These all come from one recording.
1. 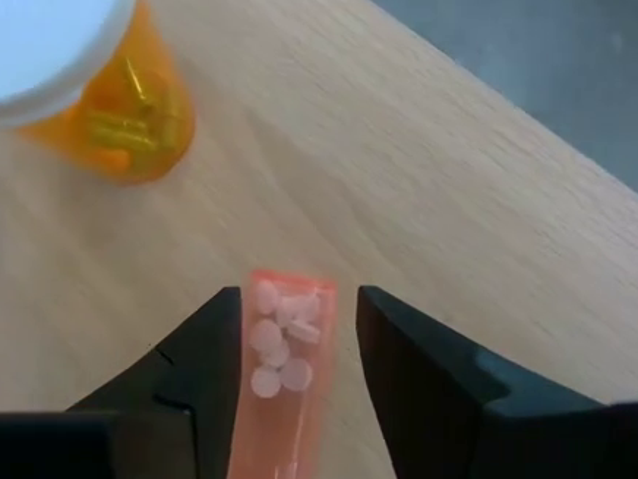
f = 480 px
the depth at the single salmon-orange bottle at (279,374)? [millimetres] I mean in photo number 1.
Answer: 120
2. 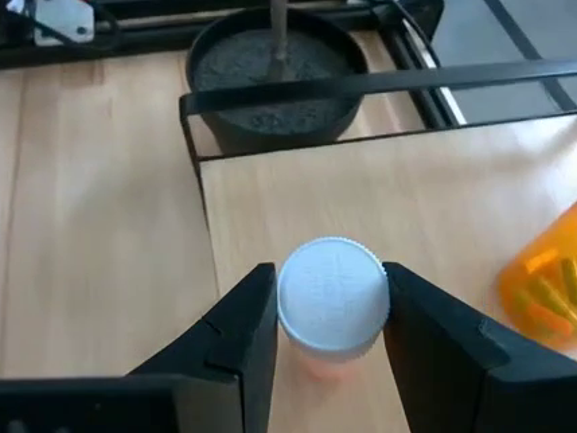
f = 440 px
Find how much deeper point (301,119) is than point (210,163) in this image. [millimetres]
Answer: 93
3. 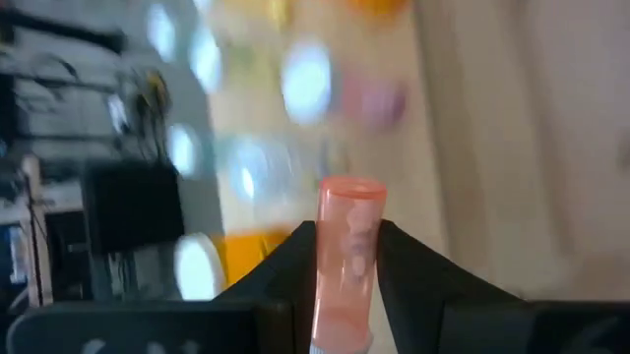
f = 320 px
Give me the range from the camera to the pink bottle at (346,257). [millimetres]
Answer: 96
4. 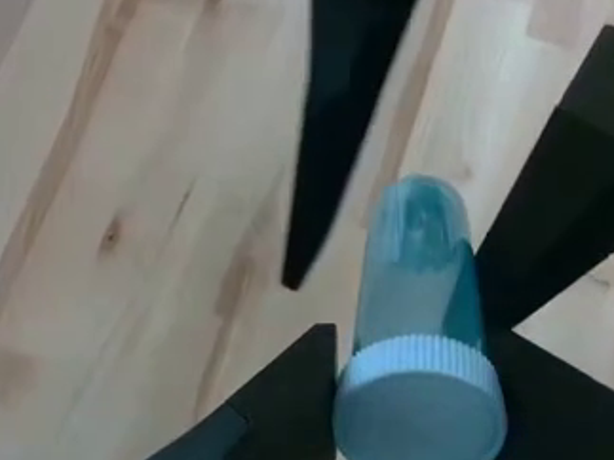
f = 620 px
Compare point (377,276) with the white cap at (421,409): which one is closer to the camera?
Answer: white cap at (421,409)
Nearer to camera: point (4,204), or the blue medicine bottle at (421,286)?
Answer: blue medicine bottle at (421,286)
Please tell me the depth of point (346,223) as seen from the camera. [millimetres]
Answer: 314
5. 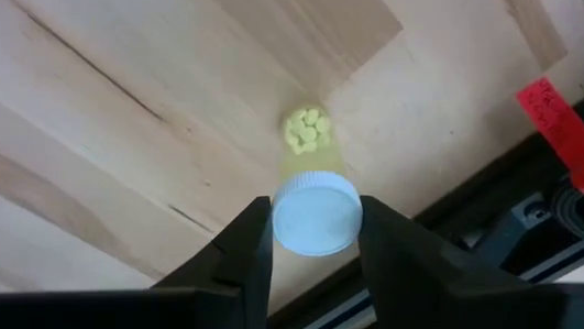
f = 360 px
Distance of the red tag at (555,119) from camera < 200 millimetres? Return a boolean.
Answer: true
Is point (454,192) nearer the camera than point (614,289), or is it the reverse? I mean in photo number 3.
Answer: point (614,289)
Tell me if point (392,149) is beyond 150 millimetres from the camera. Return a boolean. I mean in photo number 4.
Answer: true
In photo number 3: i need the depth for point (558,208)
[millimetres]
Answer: 237
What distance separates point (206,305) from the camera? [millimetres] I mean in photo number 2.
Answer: 306
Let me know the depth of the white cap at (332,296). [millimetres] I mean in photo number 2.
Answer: 96
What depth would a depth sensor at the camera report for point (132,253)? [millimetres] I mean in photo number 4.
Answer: 315
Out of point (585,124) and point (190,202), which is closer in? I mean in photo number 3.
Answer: point (585,124)
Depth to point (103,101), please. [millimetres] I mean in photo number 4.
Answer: 334
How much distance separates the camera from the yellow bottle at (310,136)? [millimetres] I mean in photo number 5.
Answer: 156
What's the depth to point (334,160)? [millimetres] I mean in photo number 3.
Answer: 190
